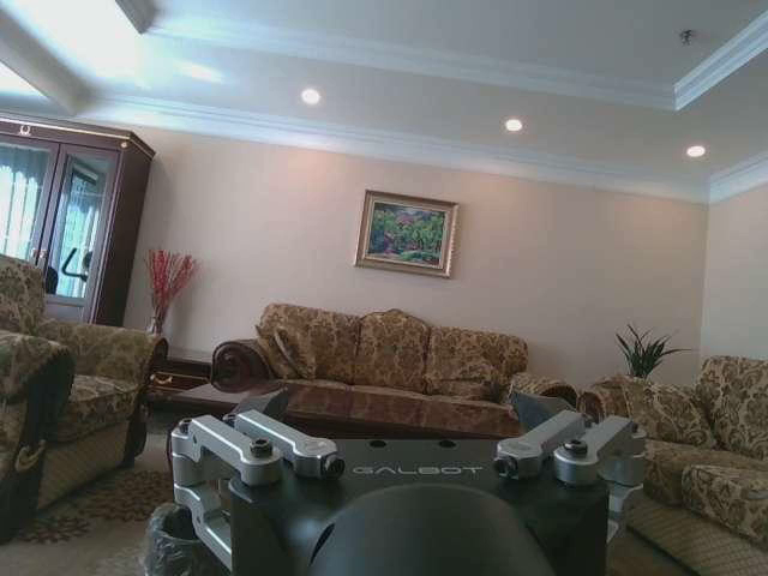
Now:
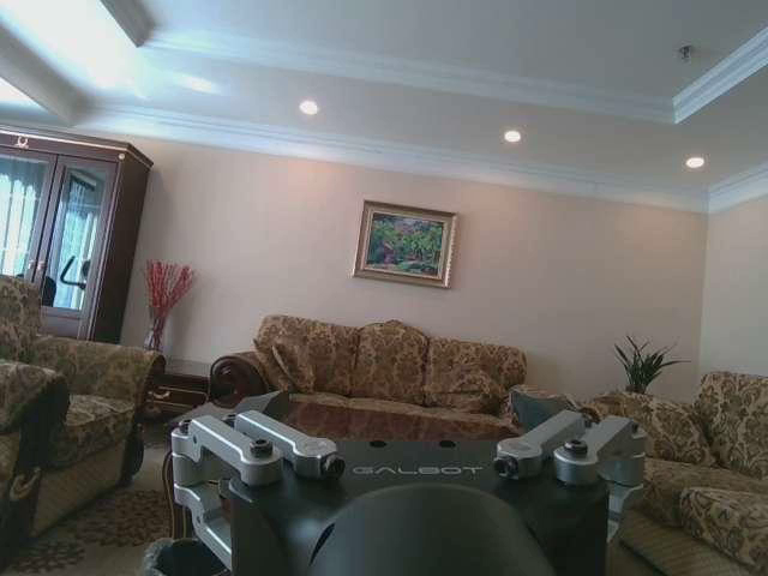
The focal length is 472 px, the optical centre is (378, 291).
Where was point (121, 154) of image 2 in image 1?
[124, 142]
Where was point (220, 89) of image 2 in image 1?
[221, 78]
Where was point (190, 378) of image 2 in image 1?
[192, 364]
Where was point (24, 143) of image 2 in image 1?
[27, 131]
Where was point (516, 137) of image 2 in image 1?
[517, 126]
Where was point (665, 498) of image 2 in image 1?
[667, 477]
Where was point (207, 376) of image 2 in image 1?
[209, 361]
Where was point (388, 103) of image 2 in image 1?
[389, 91]
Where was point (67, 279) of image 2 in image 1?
[69, 270]
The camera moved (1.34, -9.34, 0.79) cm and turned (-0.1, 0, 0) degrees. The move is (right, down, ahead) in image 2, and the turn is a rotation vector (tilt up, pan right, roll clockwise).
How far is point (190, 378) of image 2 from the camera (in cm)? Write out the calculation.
Same point in image 1: (192, 364)
Lens distortion: small
Without the rotation = (192, 364) rotated by (0.1, 0, 0) degrees = (192, 363)
Parallax in y = 363 - 378 = -15 px
Pixels from centre = 363 - 291 = 72 px
Depth = (focal length * move down - pixels from centre * move ahead) / parallax = (472 * (-9.34) - 72 * 0.79) / (-15) = (-4408.48 - 56.88) / (-15) = -4465.36 / (-15) = 297.7 cm
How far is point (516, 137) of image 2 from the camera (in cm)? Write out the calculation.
Same point in image 1: (517, 126)
Lens distortion: small
Without the rotation = (517, 126) rotated by (0.1, 0, 0) degrees = (517, 125)
Parallax in y = 125 - 137 = -12 px
Pixels from centre = 125 - 291 = -166 px
Depth = (focal length * move down - pixels from centre * move ahead) / parallax = (472 * (-9.34) - (-166) * 0.79) / (-12) = (-4408.48 - (-131.14)) / (-12) = -4277.34 / (-12) = 356.4 cm
